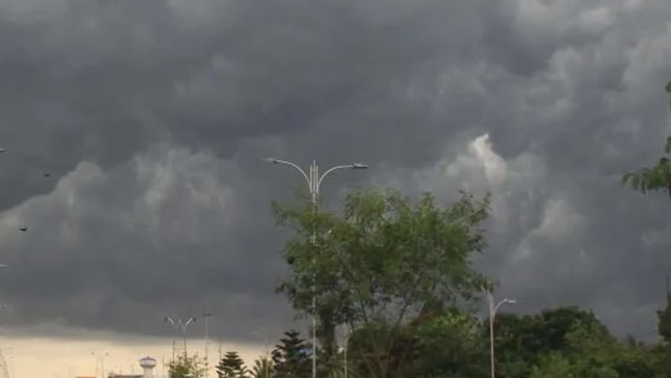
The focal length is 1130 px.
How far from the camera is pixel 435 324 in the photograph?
145 feet

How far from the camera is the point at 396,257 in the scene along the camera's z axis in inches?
1651

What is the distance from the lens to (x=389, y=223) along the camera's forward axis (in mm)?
42379

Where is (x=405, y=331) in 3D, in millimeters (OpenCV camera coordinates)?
(2618, 5389, 43313)

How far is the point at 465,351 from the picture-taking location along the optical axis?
53307 millimetres

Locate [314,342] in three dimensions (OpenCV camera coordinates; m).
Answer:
(-0.84, 5.97, 44.13)

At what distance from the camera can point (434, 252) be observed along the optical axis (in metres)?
42.7

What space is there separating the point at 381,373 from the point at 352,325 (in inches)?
83.1

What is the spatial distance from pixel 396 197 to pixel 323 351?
12370 mm

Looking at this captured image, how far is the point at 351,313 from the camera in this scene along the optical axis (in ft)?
142

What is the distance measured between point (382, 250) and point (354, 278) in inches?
60.5

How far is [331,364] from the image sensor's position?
51.3m

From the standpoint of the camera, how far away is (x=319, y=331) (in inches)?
1766

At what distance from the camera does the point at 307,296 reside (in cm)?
4361

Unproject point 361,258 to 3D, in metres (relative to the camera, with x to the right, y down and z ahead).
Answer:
(0.96, 2.60, 42.59)
